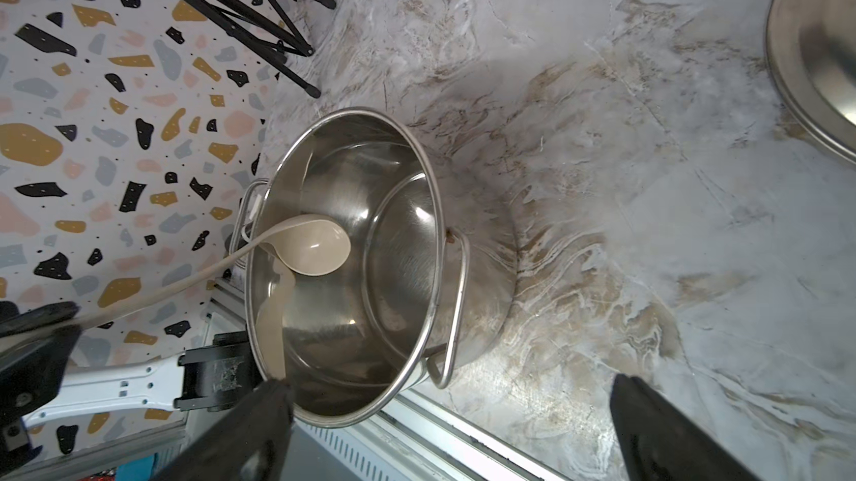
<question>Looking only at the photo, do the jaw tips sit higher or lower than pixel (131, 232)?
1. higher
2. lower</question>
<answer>2</answer>
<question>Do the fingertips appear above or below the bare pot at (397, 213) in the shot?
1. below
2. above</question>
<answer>1</answer>
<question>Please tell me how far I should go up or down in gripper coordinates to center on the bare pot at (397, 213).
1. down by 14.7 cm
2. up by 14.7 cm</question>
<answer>1</answer>
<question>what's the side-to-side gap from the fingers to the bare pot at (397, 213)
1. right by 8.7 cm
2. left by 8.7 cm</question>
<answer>2</answer>
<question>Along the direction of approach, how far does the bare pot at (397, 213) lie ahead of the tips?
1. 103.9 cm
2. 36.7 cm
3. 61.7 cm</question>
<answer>2</answer>
